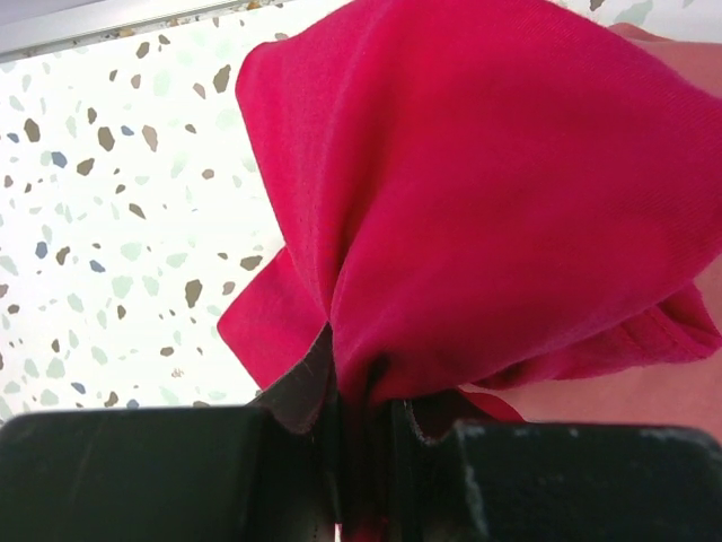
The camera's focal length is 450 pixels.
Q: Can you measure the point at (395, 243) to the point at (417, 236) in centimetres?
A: 0.5 cm
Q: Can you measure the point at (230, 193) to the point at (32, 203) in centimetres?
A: 18.7 cm
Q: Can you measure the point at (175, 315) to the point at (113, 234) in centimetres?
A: 8.4 cm
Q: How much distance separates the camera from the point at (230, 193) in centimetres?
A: 33.2 cm
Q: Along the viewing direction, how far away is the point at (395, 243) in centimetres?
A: 9.9 cm
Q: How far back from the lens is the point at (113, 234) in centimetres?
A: 36.1 cm
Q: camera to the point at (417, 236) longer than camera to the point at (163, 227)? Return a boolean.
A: false
